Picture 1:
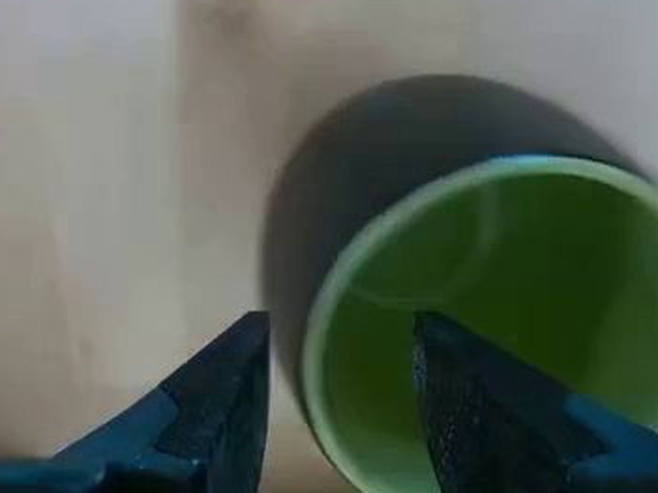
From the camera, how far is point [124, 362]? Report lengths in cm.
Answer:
Estimated at 22.4 centimeters.
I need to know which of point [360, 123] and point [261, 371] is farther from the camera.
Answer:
I think point [360, 123].
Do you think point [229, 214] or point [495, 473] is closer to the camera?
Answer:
Should be point [495, 473].
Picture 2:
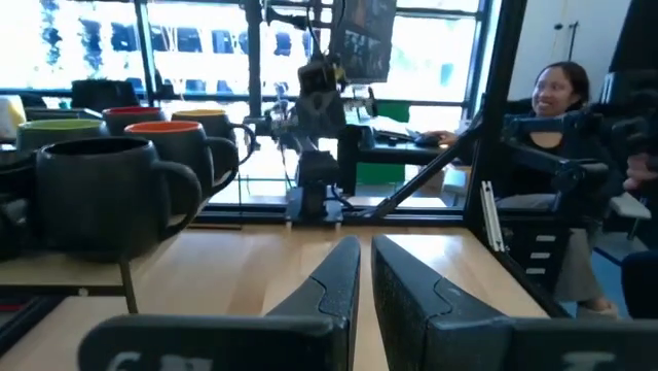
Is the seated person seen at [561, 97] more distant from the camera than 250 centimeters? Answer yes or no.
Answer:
no
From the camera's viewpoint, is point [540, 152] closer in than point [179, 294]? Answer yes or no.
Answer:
no
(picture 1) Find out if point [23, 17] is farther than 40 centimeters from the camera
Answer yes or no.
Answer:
no
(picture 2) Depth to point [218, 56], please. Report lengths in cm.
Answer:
320.4 centimeters from the camera.
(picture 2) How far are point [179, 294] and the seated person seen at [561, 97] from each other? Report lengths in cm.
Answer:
Around 152.9 centimeters, point to point.
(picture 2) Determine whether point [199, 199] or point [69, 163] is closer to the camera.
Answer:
That's point [69, 163].
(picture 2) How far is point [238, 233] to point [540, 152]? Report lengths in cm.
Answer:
Around 81.1 centimeters.
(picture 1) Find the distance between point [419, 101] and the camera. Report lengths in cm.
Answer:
It's roughly 20.2 centimeters from the lens.
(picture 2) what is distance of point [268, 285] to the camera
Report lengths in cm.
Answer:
53.1 centimeters or so.
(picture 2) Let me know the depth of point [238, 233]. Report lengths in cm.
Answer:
About 69.4 centimeters from the camera.
